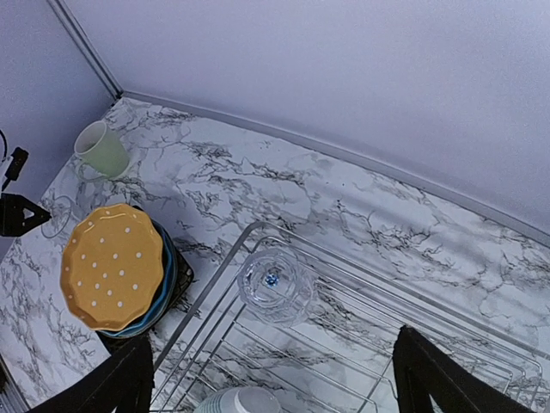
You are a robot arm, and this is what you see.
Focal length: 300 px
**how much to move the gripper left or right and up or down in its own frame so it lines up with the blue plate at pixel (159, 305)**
Left by 0.148 meters; down by 0.197 meters.

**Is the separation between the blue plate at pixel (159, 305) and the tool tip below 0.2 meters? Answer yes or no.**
No.

